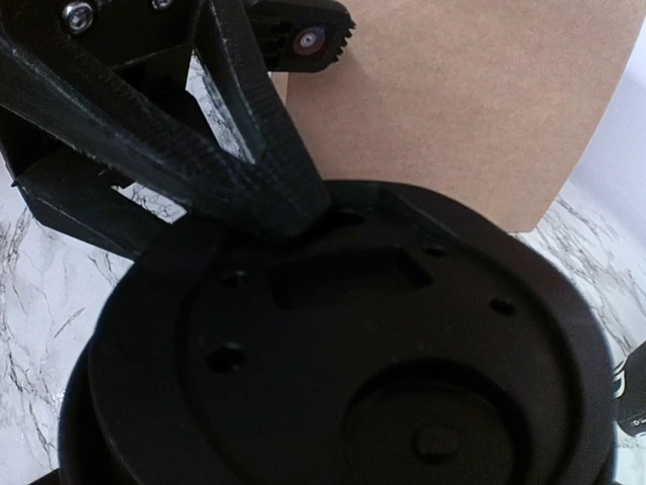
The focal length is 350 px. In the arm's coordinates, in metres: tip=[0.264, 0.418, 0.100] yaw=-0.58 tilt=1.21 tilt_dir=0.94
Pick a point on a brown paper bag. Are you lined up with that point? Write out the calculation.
Brown paper bag: at (471, 100)
Spot straight below the gripper: (293, 455)
Gap right in the image ≈ 0.100 m
Gap up in the image ≈ 0.178 m
Image right, in the arm's axes = (cos(yaw), sin(yaw)) = (cos(-0.58), sin(-0.58)) = (0.836, -0.548)
Image up, in the arm's axes = (-sin(yaw), cos(yaw)) = (0.548, 0.836)
Move = gap right · image right + gap up · image up = 0.100 · (0.836, -0.548) + 0.178 · (0.548, 0.836) = (0.181, 0.094) m
Target = tip + move = (0.264, 0.418) + (0.181, 0.094) = (0.445, 0.512) m
Distance to move = √(0.181² + 0.094²) = 0.204 m
Lined up (within 0.02 m)? 0.204 ≥ 0.02, so no
